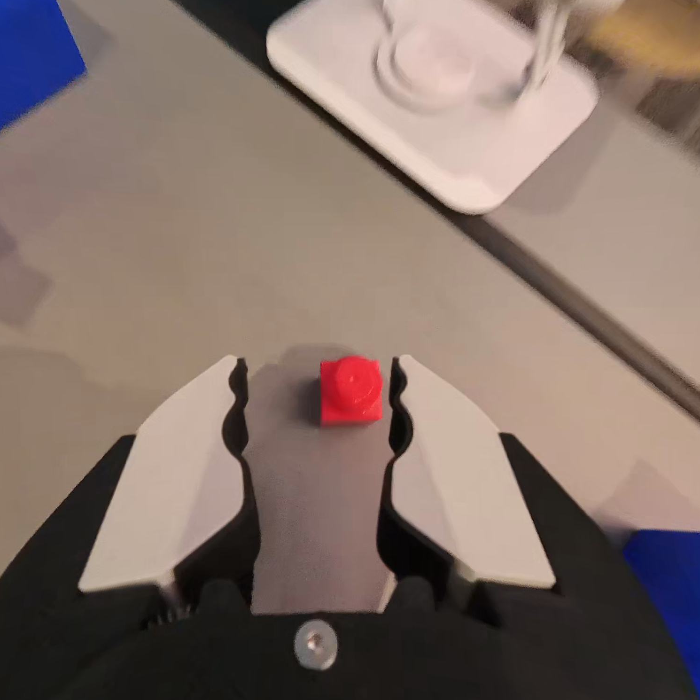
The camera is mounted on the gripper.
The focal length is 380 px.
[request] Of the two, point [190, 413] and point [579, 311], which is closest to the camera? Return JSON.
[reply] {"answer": "point [190, 413]"}
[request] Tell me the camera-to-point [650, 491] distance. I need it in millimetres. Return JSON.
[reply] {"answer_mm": 234}
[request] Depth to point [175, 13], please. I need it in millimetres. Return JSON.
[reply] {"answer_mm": 318}
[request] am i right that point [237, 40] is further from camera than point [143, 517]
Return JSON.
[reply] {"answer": true}
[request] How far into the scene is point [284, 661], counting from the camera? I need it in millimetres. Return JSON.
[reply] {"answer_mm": 45}
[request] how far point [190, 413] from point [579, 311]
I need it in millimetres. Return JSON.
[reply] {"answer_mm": 263}
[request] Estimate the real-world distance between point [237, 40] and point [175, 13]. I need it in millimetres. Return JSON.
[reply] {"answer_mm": 57}
